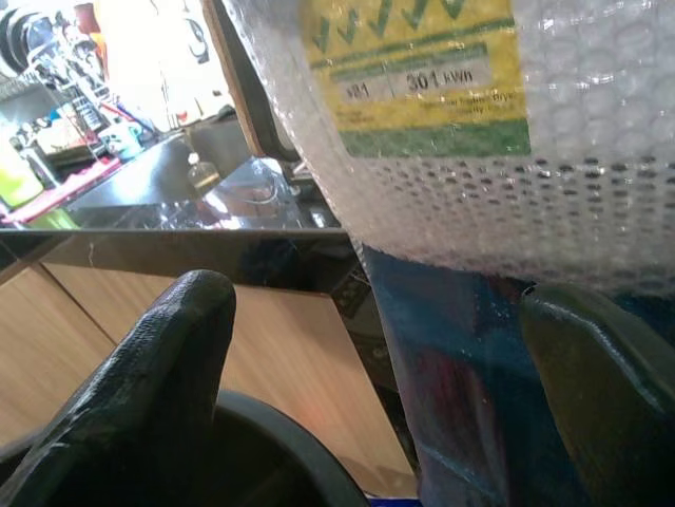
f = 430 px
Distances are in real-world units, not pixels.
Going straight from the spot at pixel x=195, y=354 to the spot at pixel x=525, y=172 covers 12 centimeters.
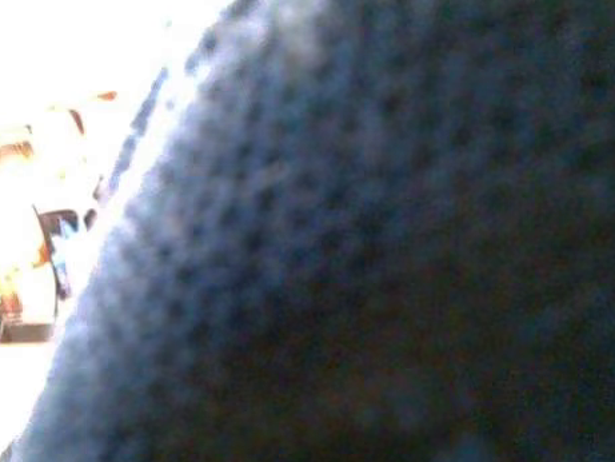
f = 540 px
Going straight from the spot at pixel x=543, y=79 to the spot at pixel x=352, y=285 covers 3 centimeters.
